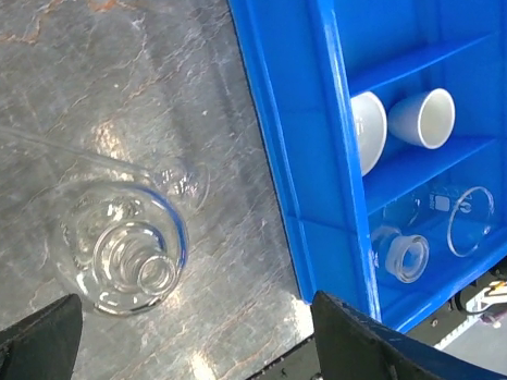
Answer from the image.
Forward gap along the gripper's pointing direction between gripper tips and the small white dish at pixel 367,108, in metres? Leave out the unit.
0.205
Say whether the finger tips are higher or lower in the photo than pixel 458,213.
lower
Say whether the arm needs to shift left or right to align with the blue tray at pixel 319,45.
right
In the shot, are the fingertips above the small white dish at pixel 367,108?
no
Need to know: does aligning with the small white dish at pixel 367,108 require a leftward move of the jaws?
no
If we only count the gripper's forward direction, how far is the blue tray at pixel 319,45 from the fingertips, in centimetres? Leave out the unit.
14.6
